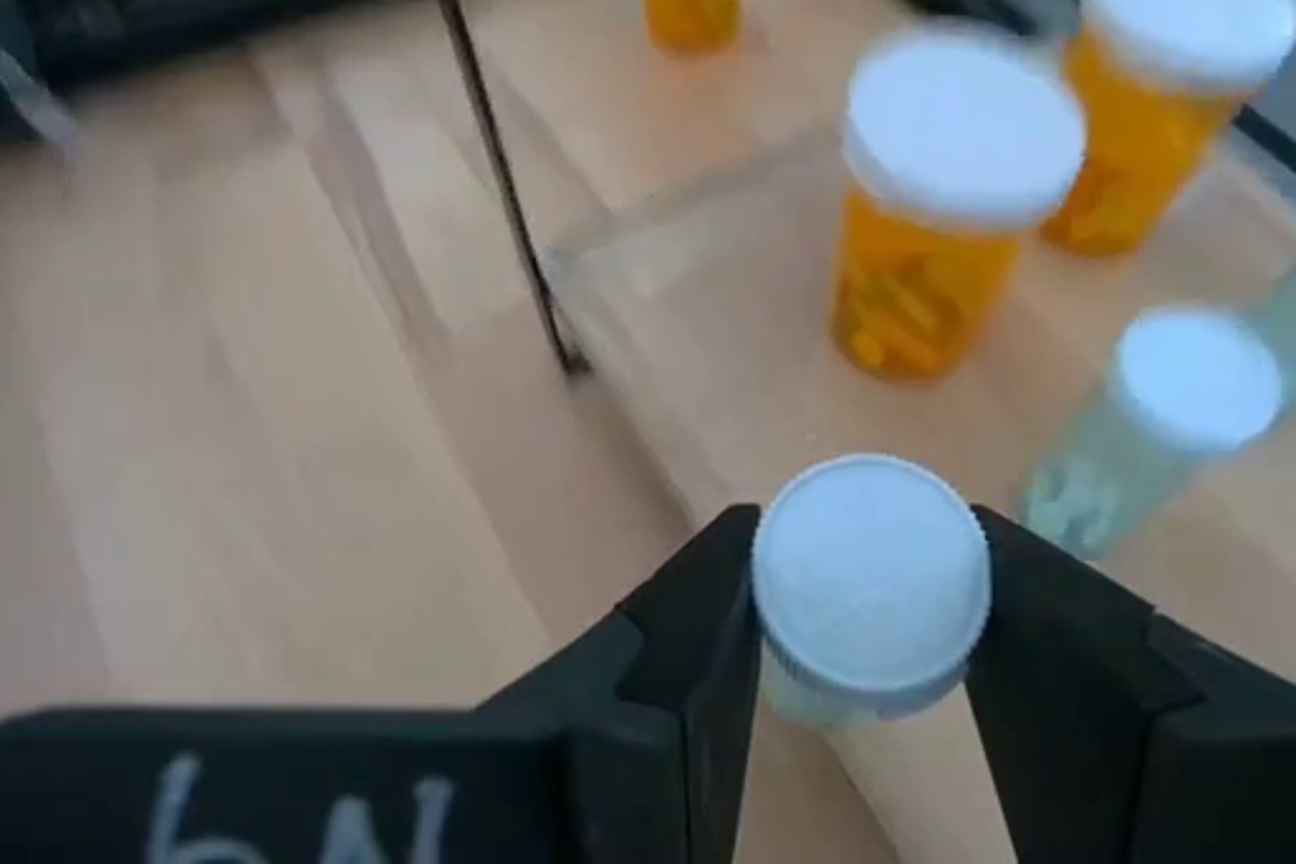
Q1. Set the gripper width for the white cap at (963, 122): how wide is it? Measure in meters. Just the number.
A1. 0.044

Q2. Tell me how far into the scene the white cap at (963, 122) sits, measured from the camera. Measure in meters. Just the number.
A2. 0.150

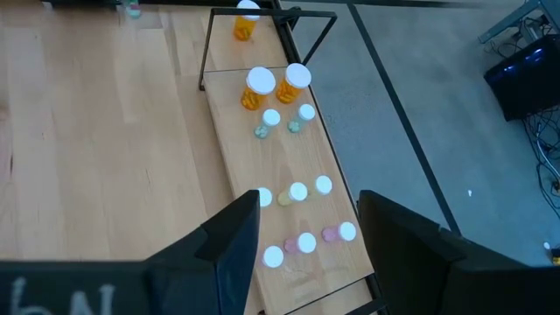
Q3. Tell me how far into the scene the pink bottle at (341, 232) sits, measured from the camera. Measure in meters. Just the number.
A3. 0.403

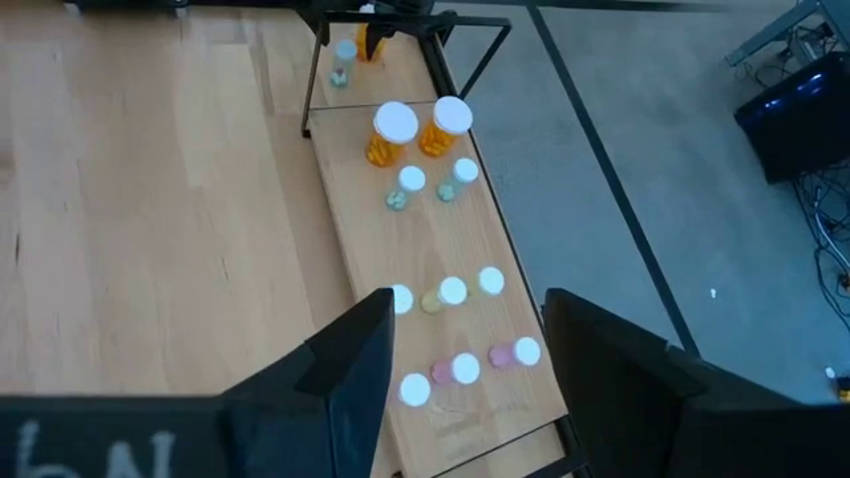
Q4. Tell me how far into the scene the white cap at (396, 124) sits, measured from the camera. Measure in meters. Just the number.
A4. 0.440

